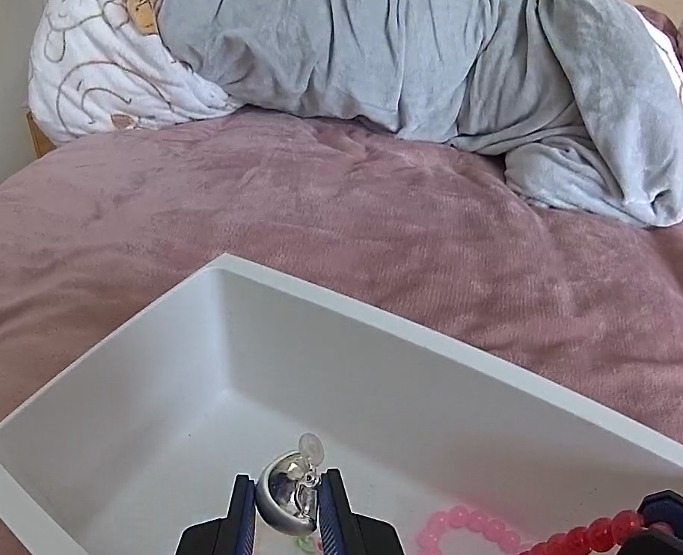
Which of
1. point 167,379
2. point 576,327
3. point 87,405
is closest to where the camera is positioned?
point 87,405

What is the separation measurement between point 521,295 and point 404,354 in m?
0.229

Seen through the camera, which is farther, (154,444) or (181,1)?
(181,1)

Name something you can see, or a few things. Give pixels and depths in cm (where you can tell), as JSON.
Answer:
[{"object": "pink bead bracelet", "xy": [460, 520]}, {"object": "red bead bracelet", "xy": [559, 553]}, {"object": "grey blanket", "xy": [387, 22], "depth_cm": 61.6}, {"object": "silver dome-shaped earring", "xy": [288, 504], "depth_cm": 10.7}, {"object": "white printed quilt", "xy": [96, 59], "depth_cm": 58.2}, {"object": "pink bedspread", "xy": [200, 194], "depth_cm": 49.8}]

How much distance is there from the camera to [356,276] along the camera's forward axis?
411mm

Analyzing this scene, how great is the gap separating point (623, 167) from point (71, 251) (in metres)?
0.637

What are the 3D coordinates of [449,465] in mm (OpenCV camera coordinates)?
(61, 99, 231)

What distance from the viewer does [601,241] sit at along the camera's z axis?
48.8cm

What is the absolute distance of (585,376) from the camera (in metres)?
0.314

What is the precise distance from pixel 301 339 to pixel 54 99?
0.656 m

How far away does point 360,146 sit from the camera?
68.5 cm

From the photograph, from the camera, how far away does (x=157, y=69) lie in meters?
0.604

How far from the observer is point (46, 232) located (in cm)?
39.9

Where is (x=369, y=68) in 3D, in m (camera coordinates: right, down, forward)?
(0.050, -0.318, 0.645)

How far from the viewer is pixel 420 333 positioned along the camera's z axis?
215 mm

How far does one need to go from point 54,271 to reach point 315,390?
0.884 ft

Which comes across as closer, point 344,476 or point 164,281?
point 344,476

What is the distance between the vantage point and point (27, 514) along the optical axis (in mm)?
117
